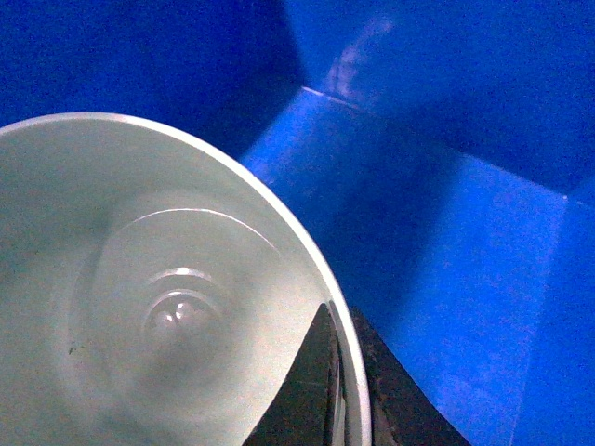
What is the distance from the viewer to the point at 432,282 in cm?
27.3

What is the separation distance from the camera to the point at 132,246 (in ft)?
0.391

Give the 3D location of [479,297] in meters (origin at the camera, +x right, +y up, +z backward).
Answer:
(0.127, -0.049, -0.270)

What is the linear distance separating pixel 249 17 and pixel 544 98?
24.4cm

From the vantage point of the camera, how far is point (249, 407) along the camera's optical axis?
109mm

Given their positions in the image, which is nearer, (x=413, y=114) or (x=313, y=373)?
(x=313, y=373)

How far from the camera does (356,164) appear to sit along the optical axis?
32.5 cm

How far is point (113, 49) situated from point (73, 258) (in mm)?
161

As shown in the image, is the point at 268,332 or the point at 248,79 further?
the point at 248,79

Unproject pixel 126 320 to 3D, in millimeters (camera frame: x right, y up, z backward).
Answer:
(-58, -29, -122)

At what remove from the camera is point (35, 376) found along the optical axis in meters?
0.113

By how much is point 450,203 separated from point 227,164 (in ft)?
0.893

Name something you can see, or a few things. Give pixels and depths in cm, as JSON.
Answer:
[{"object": "bowl", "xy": [157, 298], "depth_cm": 12.2}]

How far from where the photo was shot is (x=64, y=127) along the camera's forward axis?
0.079 meters

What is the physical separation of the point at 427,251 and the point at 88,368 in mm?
235

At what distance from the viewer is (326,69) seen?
0.342 metres

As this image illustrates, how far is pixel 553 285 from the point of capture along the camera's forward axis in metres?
0.273
